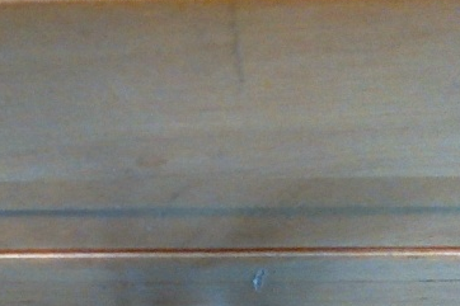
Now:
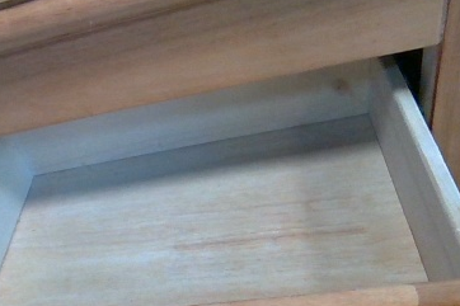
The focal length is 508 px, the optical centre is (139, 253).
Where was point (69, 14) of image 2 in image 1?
out of view
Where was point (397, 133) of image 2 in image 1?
out of view
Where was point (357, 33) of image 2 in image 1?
out of view
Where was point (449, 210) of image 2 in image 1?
out of view
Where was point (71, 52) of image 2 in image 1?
out of view
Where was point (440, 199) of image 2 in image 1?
out of view
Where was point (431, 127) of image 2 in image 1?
out of view
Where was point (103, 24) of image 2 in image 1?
out of view
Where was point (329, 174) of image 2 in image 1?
out of view
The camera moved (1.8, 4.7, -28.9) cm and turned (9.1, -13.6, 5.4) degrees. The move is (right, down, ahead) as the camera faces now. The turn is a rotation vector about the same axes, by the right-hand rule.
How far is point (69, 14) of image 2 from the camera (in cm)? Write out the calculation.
Same point in image 1: out of view, so can't triangulate
Depth by eye: about 30.4 cm
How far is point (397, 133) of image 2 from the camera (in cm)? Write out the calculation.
Same point in image 1: out of view, so can't triangulate
Depth by eye: about 35.9 cm
